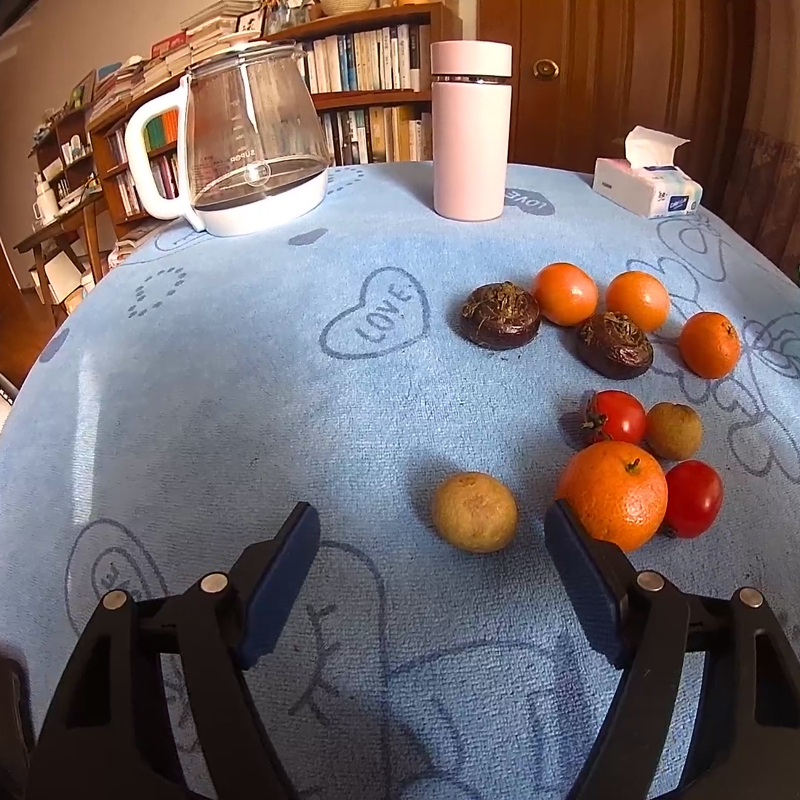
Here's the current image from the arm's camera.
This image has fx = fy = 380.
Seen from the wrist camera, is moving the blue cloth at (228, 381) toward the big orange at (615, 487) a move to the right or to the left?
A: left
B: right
B

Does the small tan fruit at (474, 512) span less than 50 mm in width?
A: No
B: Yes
B

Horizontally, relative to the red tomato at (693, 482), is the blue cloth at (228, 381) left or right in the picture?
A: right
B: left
B

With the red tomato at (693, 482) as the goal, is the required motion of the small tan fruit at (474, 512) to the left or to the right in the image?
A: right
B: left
A

